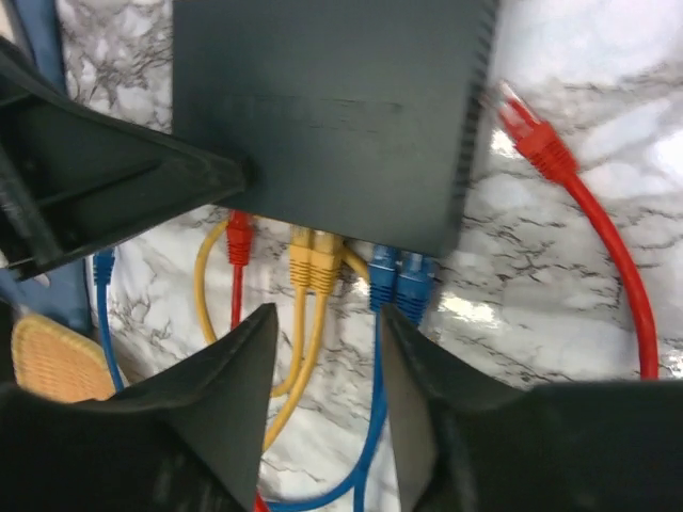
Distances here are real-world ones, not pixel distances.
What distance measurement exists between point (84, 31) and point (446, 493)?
0.36 m

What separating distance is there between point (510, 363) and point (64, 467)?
0.17 metres

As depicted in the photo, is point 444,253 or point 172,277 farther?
point 172,277

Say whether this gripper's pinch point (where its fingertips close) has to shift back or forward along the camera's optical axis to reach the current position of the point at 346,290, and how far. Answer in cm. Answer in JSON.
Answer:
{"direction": "forward", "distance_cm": 6.7}

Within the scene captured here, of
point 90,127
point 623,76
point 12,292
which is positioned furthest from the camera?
point 12,292

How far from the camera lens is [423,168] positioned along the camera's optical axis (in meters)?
0.16

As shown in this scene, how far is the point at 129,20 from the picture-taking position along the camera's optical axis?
0.864ft

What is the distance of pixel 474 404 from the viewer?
40mm

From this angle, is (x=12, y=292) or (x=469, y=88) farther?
(x=12, y=292)

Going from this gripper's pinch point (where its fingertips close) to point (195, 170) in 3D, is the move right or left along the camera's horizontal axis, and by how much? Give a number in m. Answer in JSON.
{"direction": "left", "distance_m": 0.058}

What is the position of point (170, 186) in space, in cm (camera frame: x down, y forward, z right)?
(-3.1, 17.8, -7.4)

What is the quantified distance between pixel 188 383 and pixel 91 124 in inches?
5.32

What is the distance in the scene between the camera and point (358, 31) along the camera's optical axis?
0.16 meters

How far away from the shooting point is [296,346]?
223 millimetres

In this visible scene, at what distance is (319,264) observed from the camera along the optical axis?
0.20 m

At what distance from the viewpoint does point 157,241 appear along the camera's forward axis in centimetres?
29.1

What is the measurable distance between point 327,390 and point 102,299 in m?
0.19

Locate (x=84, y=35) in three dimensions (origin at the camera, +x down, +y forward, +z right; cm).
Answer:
(-15.6, 29.1, -18.2)

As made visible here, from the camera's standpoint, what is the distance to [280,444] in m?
0.27

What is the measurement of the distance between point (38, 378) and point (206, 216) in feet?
0.90

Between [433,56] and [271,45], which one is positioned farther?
[271,45]

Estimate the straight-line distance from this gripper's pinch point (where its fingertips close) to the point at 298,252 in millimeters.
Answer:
63

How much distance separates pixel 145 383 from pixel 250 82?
0.497 feet

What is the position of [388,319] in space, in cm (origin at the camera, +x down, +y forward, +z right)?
(1.8, 12.3, 1.3)

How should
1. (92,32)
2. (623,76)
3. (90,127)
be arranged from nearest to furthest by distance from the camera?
(623,76) → (90,127) → (92,32)

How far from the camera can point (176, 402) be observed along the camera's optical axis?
65 millimetres

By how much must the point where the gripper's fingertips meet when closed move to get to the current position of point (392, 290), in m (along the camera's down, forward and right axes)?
(-0.005, 0.035, 0.027)
